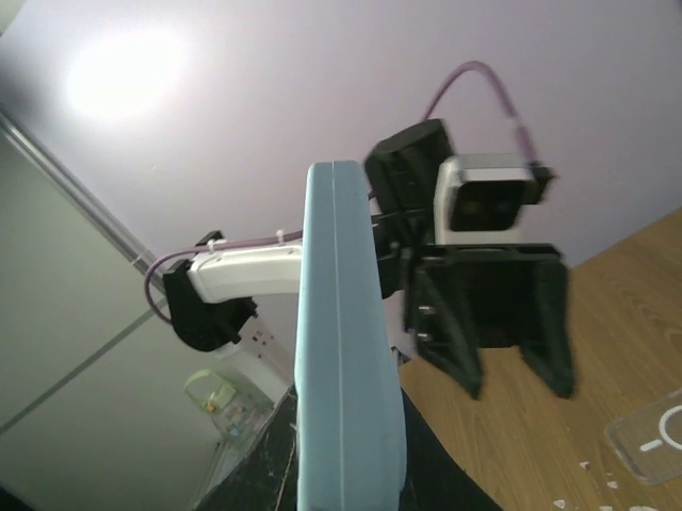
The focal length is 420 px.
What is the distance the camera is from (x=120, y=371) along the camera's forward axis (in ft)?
3.375

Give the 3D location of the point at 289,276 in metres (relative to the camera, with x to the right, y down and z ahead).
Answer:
(-0.054, 0.019, 0.426)

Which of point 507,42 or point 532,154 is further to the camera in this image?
point 532,154

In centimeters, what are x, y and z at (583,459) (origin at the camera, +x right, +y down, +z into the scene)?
(27.6, 23.2, 47.3)

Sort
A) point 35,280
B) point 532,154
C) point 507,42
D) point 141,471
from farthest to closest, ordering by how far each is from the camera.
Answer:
point 141,471 > point 35,280 > point 532,154 > point 507,42

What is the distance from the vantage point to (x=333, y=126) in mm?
733

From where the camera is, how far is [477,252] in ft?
0.860

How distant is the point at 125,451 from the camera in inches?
44.93

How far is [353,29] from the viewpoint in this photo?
2.193 ft

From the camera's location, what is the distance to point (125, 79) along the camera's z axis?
725 millimetres

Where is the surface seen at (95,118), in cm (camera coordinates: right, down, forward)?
(-45.5, -25.5, 75.9)

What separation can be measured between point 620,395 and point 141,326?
934mm

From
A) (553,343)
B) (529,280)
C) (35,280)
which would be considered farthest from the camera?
(35,280)

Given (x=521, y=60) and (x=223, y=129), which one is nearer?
(x=521, y=60)

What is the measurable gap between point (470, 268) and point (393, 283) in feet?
0.389

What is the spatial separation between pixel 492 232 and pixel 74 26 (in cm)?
79.0

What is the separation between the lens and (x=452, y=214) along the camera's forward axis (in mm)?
247

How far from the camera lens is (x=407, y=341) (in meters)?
0.900

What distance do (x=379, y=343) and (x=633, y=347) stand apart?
605mm

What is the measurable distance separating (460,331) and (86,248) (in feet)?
2.969

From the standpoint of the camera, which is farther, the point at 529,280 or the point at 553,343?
the point at 529,280

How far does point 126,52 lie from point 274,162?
12.09 inches

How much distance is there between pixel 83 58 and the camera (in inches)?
28.11
